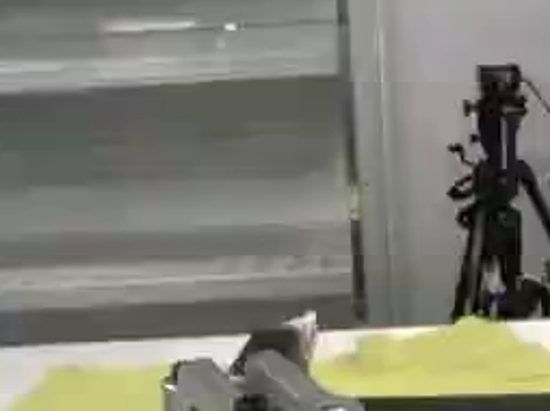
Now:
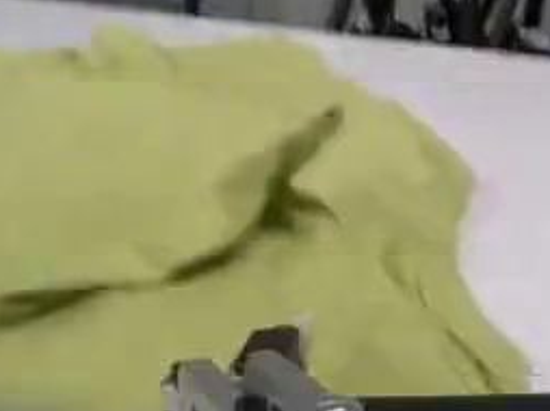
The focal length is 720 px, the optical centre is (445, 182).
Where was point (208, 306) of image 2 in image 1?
out of view
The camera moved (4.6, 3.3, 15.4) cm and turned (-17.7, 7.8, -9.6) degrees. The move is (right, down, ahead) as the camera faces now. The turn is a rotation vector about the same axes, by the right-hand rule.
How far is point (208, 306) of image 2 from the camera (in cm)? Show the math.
Same point in image 1: out of view, so can't triangulate
Depth by eye ~ 25.7 cm
